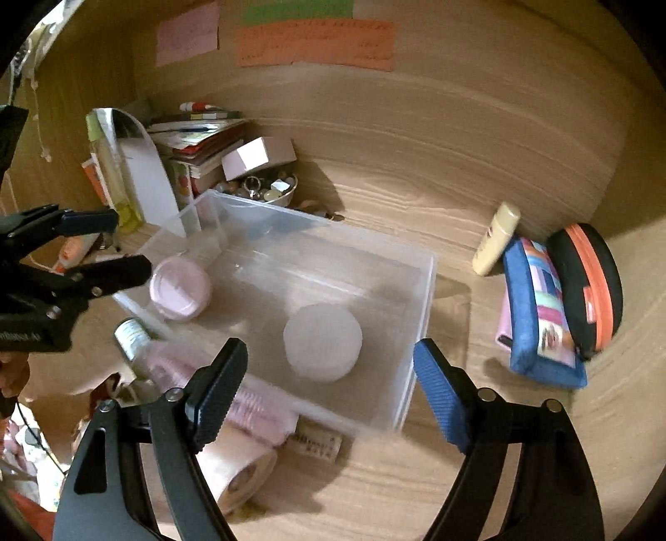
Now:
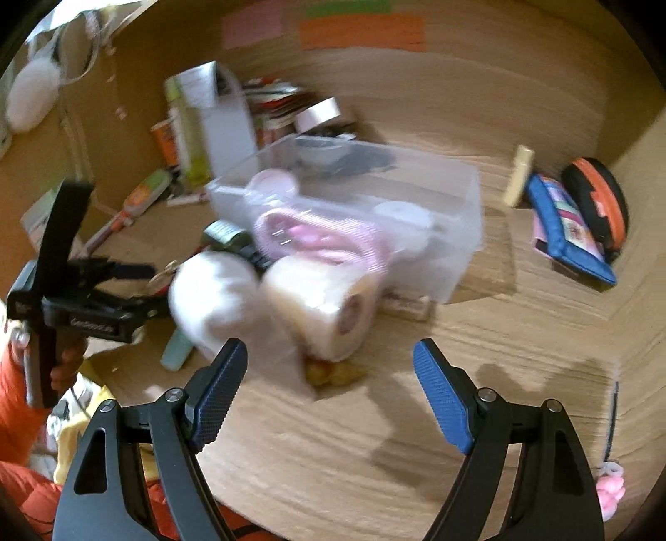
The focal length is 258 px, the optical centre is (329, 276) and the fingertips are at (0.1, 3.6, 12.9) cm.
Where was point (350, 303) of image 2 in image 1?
[241, 471]
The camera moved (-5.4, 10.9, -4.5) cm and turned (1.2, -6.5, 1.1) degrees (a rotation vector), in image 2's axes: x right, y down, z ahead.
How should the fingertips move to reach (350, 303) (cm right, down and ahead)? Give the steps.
In image 1: (241, 471)
Lens distortion: too large to triangulate
Estimated depth: about 16.5 cm
Right of the camera = (x - centre x) * depth / focal length = (350 - 329) * 16.5 / 258 = 1.3 cm
Down from the camera = (y - centre y) * depth / focal length = (303 - 276) * 16.5 / 258 = 1.7 cm
Offset = (right, down, depth) - fingertips = (1.3, 1.7, 16.5) - (0.1, 3.6, 12.9) = (1.2, -1.9, 3.6) cm
Between the fingers? no
